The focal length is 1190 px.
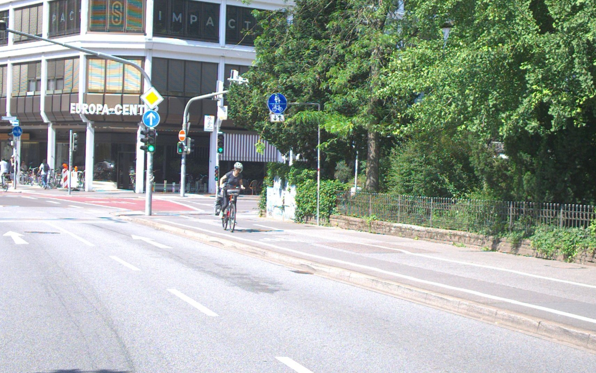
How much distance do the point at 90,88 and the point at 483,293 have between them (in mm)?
51099

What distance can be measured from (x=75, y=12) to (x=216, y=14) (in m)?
8.01

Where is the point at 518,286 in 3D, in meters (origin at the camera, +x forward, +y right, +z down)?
(16.48, 3.05, 1.37)

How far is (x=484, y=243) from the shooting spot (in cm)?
2465

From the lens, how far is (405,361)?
10204 millimetres

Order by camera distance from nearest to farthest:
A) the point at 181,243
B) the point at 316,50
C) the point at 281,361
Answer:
the point at 281,361 < the point at 181,243 < the point at 316,50

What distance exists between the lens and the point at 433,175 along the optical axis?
2886 centimetres

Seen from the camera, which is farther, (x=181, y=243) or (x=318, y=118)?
(x=318, y=118)

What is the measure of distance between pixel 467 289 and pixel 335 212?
18333mm

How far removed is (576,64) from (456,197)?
29.6 ft

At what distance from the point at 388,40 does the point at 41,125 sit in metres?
42.6

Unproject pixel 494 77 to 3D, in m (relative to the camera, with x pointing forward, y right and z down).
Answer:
(21.29, 3.52, -1.93)

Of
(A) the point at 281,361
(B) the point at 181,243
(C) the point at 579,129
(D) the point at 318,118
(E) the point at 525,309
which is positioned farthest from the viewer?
(D) the point at 318,118

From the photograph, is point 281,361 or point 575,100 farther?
point 575,100

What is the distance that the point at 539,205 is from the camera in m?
23.3

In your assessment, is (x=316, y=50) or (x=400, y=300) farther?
(x=316, y=50)

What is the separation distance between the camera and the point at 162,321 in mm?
12399

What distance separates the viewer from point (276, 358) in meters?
10.0

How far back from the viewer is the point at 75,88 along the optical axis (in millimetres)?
65893

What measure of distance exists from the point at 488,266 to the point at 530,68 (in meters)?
3.44

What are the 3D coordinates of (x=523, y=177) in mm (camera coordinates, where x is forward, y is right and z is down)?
(23418, 4439, -181)

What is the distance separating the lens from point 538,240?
22.4 metres

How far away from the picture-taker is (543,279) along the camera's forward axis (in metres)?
17.5
